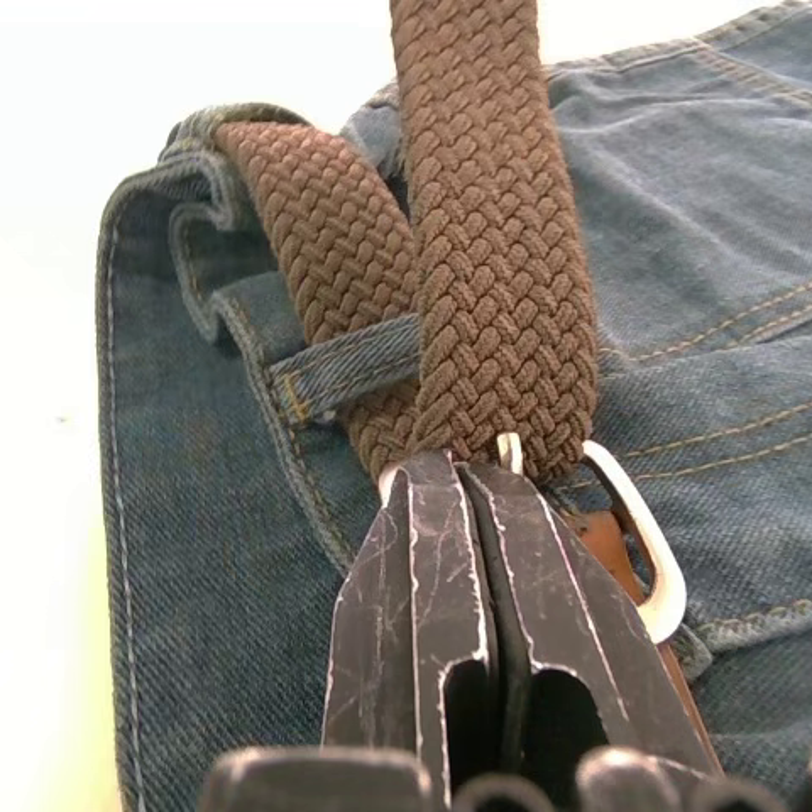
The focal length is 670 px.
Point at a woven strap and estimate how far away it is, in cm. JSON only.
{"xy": [489, 263], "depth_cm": 10.8}
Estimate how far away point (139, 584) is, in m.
0.114
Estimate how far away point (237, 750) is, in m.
0.096
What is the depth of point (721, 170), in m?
0.200
